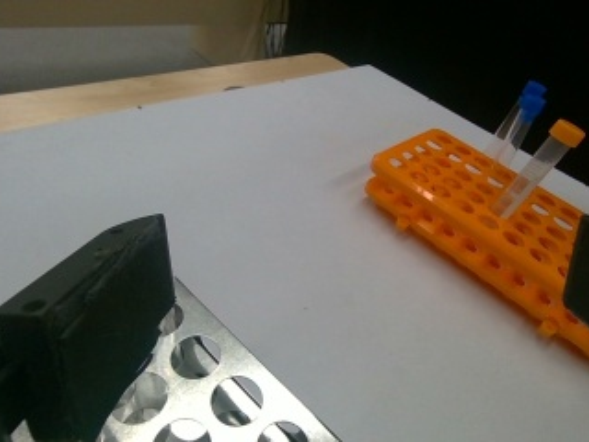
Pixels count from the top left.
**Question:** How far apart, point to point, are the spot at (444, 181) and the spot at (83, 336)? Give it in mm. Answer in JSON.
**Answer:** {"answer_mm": 328}

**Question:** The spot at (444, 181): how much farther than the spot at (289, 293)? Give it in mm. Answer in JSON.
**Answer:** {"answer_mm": 61}

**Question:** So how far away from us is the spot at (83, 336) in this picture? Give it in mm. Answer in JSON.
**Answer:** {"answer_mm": 63}

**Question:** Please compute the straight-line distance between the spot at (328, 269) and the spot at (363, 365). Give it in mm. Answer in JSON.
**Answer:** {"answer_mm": 80}

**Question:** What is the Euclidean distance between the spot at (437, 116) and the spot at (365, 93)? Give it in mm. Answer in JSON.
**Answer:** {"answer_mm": 108}

